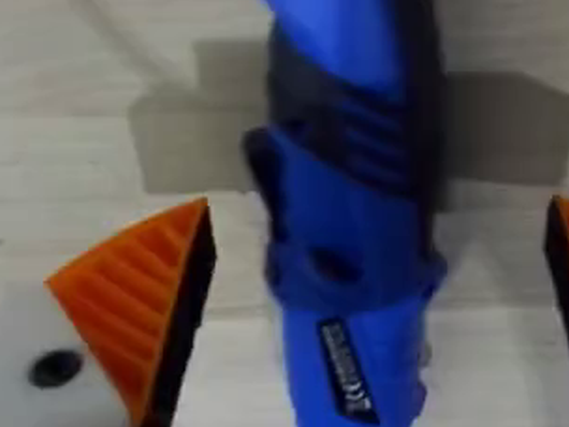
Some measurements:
**Question:** Camera-to-spot at (397,141) range (inches)? Number only.
**Answer:** 6.9

**Question:** distance camera the spot at (457,308)
(in inches) Number only.
**Answer:** 10.1

**Question:** How far into the scene is the spot at (498,263), counting from the camera (inches)? Number only.
**Answer:** 9.5

**Question:** What is the Euclidean distance between the spot at (358,173) and the spot at (203,6) (inches)? Number only.
**Answer:** 2.6

**Question:** Which lies at a shorter distance from the camera: the spot at (62,118) or the spot at (283,150)?
**Answer:** spot at (283,150)

**Question:** Could you estimate how far the spot at (358,173) is from the camera (inches)? Number only.
**Answer:** 7.0

**Question:** Estimate depth: the spot at (203,6). (in inches) Number only.
**Answer:** 7.7

